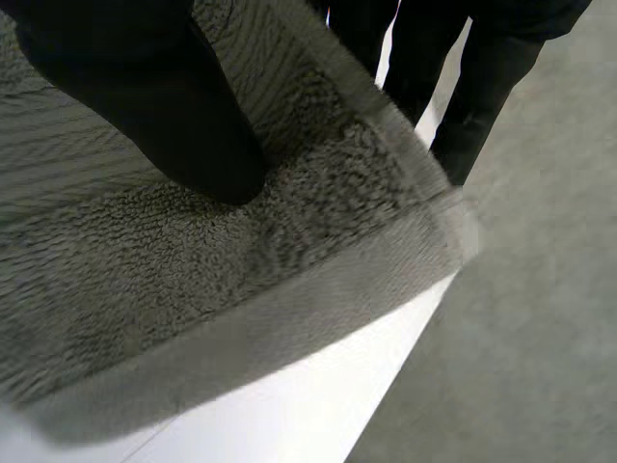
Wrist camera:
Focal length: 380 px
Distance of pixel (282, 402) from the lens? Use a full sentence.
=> The range from the camera to pixel (282, 402) is 25.0 cm.
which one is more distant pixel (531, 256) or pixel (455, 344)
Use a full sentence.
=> Between pixel (455, 344) and pixel (531, 256), the one that lies farther from the camera is pixel (455, 344).
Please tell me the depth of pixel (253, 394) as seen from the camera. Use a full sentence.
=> The range from the camera to pixel (253, 394) is 23.1 cm.
